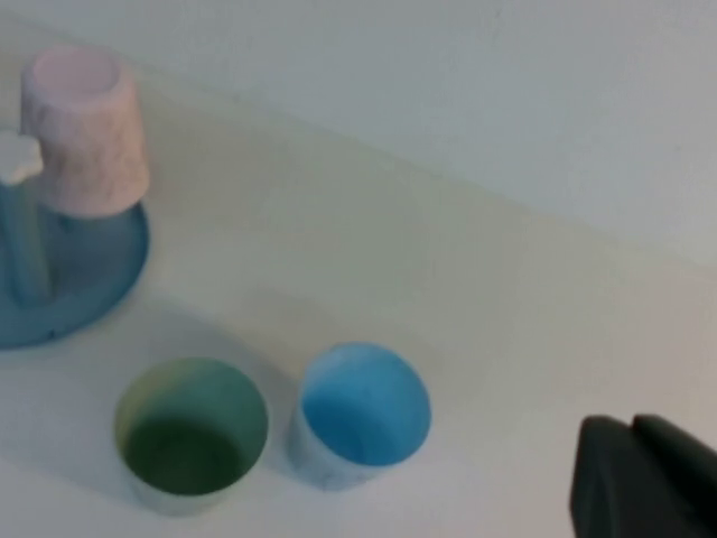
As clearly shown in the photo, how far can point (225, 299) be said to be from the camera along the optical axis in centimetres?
47.9

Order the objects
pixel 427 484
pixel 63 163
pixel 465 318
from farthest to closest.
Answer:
pixel 465 318, pixel 427 484, pixel 63 163

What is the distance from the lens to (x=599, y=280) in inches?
23.53

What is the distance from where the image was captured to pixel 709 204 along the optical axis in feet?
1.931

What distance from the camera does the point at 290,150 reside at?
576mm

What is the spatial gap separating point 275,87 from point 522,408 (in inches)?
13.03

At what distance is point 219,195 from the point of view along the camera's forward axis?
0.528 meters

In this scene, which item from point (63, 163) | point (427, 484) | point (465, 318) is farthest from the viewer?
point (465, 318)

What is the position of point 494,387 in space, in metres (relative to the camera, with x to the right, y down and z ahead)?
(0.102, 0.077, 0.504)

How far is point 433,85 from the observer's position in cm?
54.6

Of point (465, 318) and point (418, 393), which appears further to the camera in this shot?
point (465, 318)

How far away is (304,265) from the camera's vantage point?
51.5cm

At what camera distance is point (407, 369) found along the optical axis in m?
0.393

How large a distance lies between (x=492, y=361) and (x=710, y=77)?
0.849 feet

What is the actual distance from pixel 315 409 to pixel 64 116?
8.64 inches

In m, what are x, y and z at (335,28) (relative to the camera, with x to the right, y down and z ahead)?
(-0.016, -0.195, 0.521)

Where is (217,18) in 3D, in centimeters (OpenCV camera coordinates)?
(-10.8, -20.7, 53.4)

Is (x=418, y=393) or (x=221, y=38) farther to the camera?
(x=221, y=38)

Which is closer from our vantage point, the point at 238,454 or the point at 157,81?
the point at 238,454

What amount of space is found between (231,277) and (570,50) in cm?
29.6

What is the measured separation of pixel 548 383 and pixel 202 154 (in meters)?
0.326

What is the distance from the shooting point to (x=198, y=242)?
19.64 inches

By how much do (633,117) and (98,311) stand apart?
1.381 ft
